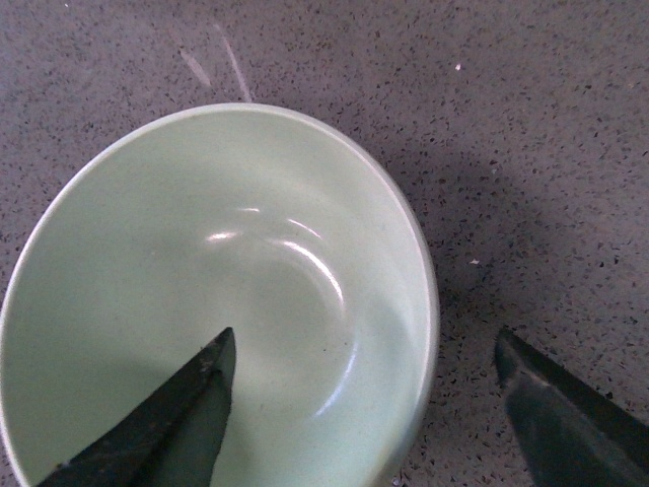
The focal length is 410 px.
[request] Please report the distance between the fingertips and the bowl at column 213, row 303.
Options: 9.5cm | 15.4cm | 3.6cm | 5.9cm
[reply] 9.5cm
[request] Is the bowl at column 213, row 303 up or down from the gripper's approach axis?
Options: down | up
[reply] down
